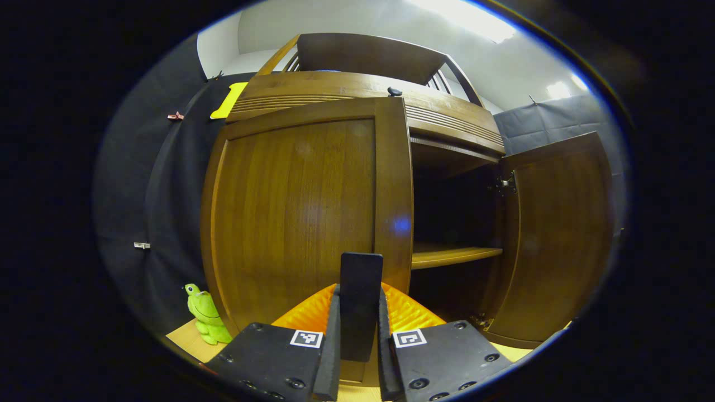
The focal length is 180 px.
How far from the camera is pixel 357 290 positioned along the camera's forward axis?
11.4 centimetres

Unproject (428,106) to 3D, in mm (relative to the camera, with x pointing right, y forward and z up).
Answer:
(130, 256, 196)

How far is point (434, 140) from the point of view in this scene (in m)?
0.254

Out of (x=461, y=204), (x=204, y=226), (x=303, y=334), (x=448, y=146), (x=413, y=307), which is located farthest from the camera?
(x=461, y=204)

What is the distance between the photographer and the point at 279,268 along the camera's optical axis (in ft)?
0.551

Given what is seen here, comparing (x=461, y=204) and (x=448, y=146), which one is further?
(x=461, y=204)

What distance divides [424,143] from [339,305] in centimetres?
26.7

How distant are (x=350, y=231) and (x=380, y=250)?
3.3cm

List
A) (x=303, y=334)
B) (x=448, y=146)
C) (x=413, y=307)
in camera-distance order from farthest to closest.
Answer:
(x=448, y=146) > (x=413, y=307) > (x=303, y=334)

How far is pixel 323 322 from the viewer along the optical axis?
0.268 ft

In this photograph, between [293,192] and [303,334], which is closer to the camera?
[303,334]

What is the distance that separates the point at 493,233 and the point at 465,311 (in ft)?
0.836

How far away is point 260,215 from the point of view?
0.179 metres

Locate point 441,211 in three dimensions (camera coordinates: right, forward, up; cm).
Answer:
(28.1, 53.5, -2.8)

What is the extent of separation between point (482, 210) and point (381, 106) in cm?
36.0

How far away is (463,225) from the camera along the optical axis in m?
0.422

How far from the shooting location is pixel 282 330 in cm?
6.4

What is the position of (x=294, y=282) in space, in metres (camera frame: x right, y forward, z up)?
(-0.064, 0.164, -0.095)

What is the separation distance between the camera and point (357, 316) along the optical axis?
0.108 meters

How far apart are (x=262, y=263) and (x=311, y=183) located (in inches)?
4.56

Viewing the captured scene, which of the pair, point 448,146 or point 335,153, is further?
point 448,146

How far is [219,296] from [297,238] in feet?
0.638

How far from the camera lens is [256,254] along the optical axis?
0.570ft
